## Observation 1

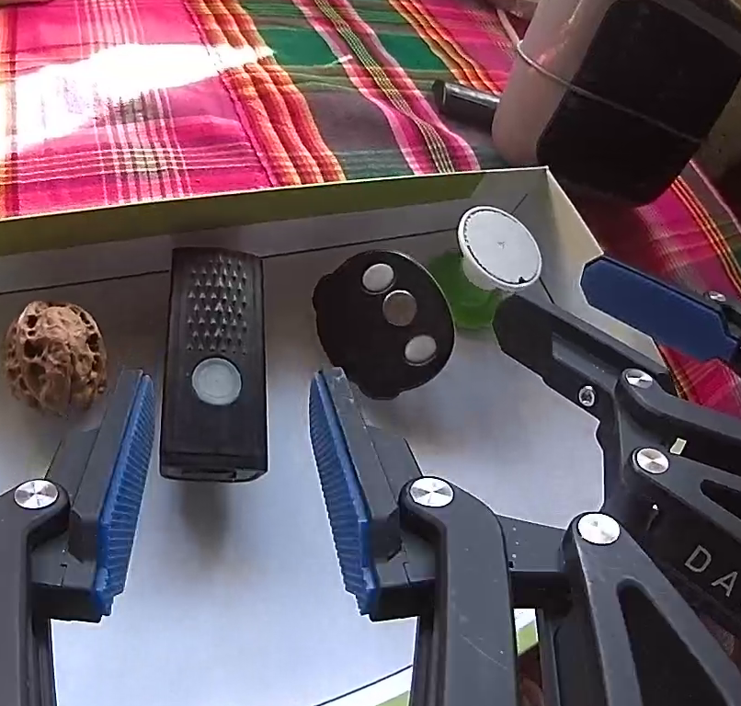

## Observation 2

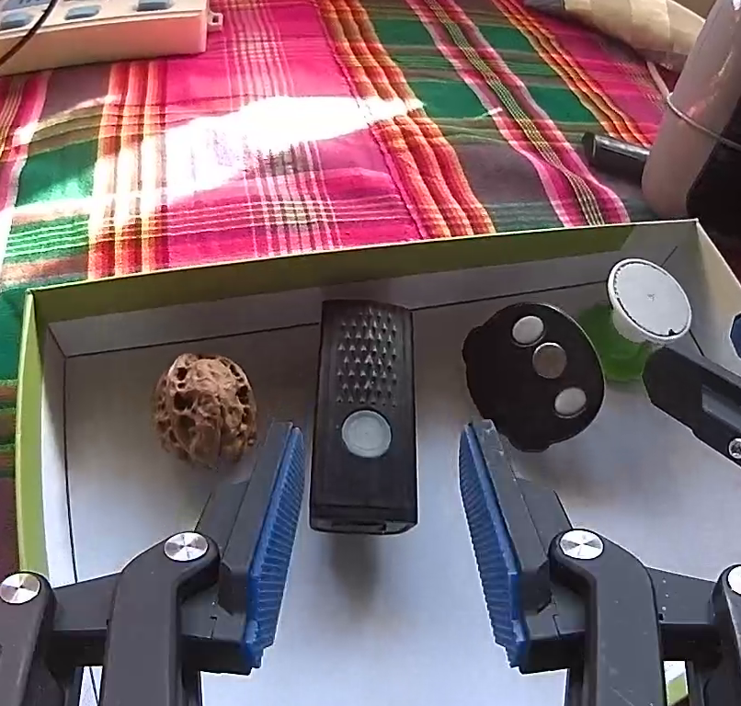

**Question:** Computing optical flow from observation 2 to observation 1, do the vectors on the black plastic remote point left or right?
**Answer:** left

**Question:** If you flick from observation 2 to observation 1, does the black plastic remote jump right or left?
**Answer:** left

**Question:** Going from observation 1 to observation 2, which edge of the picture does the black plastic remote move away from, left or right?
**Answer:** left

